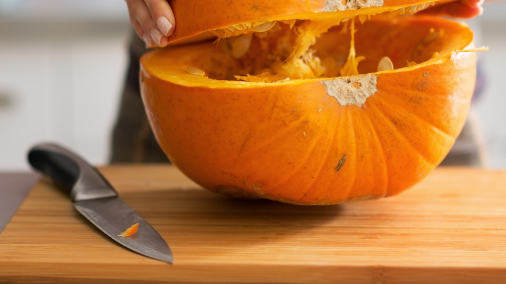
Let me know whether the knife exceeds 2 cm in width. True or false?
true

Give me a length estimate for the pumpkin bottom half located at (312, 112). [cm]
23.5 cm

